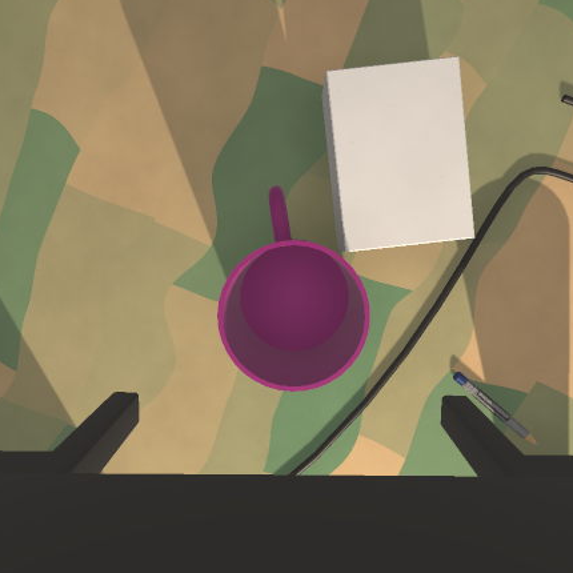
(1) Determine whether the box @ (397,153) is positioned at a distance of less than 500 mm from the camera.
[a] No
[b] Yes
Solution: b
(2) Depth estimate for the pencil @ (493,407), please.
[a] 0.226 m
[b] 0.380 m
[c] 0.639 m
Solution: b
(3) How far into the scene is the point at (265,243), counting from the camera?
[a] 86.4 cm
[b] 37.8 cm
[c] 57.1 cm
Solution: b
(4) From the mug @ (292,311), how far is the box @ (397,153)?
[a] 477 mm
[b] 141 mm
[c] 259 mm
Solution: b
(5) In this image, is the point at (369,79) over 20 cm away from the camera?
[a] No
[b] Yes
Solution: b
